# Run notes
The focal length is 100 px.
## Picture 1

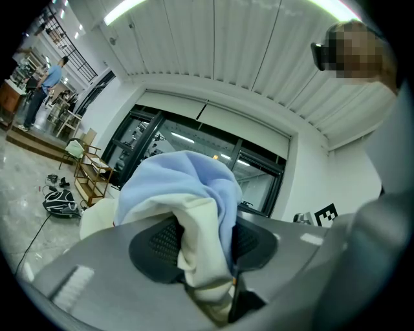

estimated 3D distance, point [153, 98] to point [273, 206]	322 cm
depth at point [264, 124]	152 cm
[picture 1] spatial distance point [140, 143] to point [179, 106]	103 cm
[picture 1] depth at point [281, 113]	130 cm
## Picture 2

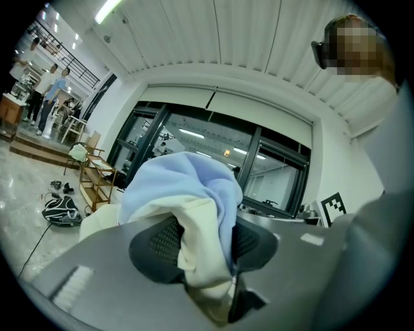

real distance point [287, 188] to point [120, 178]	282 cm
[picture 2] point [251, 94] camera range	125 cm
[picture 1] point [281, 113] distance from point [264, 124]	36 cm
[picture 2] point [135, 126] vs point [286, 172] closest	point [286, 172]
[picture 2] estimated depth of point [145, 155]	161 cm
